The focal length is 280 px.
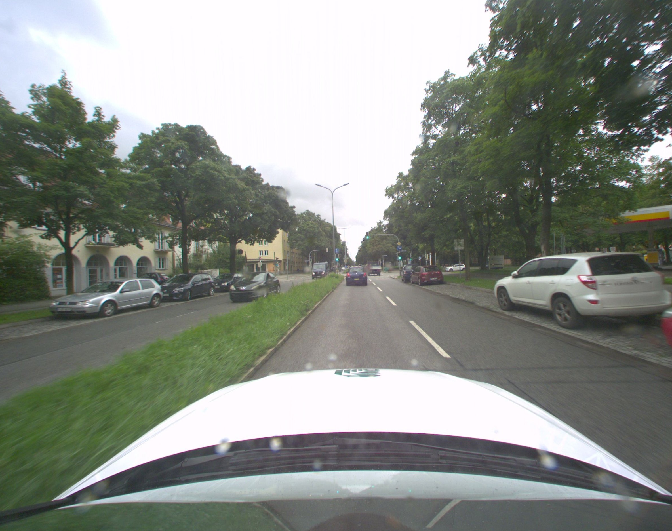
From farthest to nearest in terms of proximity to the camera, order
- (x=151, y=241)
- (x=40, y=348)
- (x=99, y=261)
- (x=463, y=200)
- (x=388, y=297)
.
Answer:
(x=99, y=261) → (x=463, y=200) → (x=151, y=241) → (x=388, y=297) → (x=40, y=348)

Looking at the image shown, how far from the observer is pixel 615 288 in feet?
17.2

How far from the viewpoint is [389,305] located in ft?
33.6

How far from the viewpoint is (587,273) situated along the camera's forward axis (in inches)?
218

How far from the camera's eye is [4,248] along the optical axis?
16.1 m

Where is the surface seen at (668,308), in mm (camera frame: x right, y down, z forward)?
(5187, 662, 3953)

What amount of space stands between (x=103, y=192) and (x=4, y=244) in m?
10.0

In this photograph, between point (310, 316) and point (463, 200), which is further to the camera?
point (463, 200)

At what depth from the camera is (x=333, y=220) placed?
104 feet

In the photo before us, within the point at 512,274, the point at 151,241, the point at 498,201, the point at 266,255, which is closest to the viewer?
the point at 512,274

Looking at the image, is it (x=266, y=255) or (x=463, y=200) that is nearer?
(x=463, y=200)

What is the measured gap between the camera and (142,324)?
913cm

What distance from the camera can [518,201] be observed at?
68.3 ft

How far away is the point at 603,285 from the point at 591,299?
35 centimetres

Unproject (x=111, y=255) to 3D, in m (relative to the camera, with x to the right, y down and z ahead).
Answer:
(-21.09, -0.95, 27.57)

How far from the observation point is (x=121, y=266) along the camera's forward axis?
29241 mm

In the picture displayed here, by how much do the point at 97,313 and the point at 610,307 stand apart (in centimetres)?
1570

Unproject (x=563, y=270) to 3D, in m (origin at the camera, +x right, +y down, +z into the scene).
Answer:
(5.34, 0.11, 6.11)

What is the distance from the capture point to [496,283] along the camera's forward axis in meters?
9.01

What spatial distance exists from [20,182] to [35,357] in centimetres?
954

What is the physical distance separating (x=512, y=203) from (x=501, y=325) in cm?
2024

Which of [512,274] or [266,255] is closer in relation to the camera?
[512,274]

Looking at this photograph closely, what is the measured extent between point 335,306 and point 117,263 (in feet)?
109
